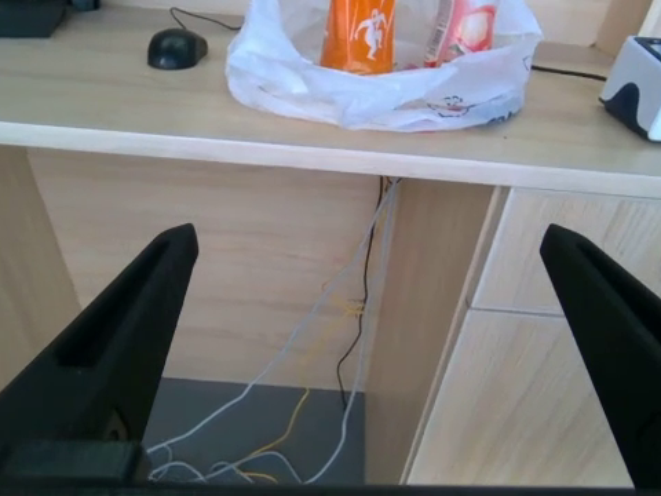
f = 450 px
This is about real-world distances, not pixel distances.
distance from the spot at (92, 418) to the spot at (271, 303) is roughly 0.98 meters
In this image, the depth of the spot at (0, 409) is roughly 0.07 meters.
The spot at (92, 418) appears at a camera distance of 0.07 meters.
The estimated depth of the spot at (391, 291) from the camera is 0.84 meters.
From the viewpoint of this photo, the spot at (271, 303) is 1.05 meters away.
The vector from the spot at (391, 291) to the spot at (299, 58) has a length of 0.59 meters.
